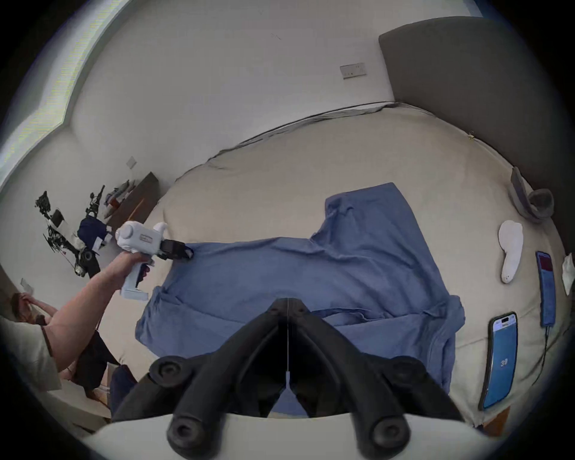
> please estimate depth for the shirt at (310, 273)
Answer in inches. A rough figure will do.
11
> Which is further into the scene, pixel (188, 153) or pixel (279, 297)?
pixel (188, 153)
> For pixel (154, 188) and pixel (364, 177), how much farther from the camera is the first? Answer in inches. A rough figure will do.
40
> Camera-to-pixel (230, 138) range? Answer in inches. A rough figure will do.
46
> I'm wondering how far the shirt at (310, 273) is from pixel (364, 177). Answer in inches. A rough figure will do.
11
